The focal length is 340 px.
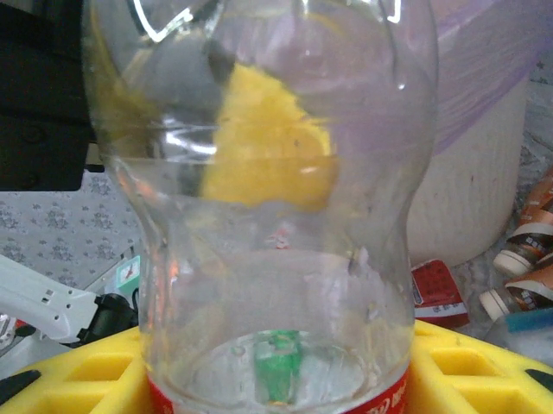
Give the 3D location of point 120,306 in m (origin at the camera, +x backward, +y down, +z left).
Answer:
(-0.492, 0.146, 0.231)

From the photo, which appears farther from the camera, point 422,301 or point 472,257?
point 472,257

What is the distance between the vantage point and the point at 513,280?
0.341 metres

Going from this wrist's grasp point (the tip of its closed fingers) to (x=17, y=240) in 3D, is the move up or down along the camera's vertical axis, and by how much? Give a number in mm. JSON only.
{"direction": "down", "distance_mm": 32}

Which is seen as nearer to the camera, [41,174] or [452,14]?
[41,174]

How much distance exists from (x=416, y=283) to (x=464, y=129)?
17.6 centimetres

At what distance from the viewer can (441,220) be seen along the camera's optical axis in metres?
0.335

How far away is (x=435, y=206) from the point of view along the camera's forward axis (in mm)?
317

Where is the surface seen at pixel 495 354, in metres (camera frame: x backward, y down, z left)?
(-0.068, 0.030, -0.044)

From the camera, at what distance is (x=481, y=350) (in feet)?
0.229

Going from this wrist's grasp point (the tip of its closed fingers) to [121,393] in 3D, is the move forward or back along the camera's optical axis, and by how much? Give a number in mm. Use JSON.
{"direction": "back", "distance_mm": 36}

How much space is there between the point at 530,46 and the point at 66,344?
0.586 metres

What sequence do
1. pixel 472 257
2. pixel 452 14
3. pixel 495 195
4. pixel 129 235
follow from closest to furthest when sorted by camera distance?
pixel 452 14
pixel 495 195
pixel 472 257
pixel 129 235

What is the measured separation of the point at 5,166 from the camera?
0.343ft

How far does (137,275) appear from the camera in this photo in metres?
0.681

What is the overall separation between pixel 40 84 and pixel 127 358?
89mm

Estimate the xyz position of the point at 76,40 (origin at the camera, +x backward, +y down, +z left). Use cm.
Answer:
(-10.4, -5.2, 6.3)

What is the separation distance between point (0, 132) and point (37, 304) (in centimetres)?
39.7

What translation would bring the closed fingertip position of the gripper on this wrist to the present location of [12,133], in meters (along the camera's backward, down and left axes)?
(-0.009, -0.058, 0.082)

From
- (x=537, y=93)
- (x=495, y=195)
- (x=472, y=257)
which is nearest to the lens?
(x=495, y=195)

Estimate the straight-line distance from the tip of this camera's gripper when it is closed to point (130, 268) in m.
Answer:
0.693

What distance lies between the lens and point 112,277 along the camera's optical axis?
2.510 ft

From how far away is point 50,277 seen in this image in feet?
2.483

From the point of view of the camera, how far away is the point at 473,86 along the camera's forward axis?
22.1 cm

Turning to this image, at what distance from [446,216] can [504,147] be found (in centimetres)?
7.9

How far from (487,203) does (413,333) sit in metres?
0.318

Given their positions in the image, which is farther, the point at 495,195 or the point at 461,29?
the point at 495,195
